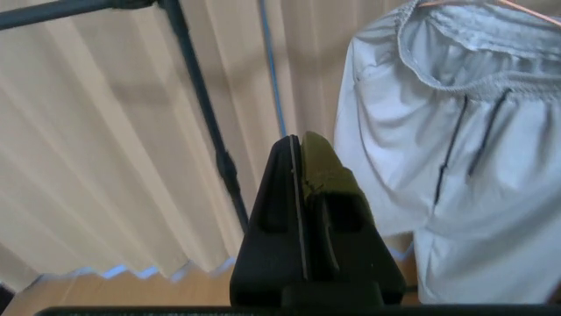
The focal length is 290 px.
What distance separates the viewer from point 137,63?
2.201ft

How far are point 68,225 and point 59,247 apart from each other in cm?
22.9

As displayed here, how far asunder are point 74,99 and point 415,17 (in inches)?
31.09

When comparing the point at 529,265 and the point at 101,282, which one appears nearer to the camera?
the point at 529,265

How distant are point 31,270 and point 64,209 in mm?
647

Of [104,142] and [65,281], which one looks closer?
[104,142]

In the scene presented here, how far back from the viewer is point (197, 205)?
0.992 m

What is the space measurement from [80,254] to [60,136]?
2.449 ft

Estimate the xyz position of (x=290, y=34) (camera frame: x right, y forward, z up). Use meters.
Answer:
(0.032, 0.600, 0.255)

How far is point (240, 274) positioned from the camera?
0.073m

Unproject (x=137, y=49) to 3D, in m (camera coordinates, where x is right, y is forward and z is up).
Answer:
(-0.318, 0.657, 0.245)

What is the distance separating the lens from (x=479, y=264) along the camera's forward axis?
1.822 ft

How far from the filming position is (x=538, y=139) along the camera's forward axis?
0.359 meters

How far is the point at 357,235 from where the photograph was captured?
81 millimetres

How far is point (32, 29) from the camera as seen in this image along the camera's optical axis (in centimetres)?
61.9

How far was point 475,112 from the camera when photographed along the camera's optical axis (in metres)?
0.408

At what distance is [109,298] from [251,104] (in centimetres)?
115.3

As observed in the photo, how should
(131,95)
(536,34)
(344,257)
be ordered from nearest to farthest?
1. (344,257)
2. (536,34)
3. (131,95)

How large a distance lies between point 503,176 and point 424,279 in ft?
1.415

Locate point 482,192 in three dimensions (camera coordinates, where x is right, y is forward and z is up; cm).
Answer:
(32.7, 44.2, -5.8)

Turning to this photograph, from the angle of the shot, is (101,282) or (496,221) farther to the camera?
(101,282)

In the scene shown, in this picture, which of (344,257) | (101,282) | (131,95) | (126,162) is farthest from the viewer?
(101,282)

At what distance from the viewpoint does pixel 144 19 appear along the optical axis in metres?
0.569
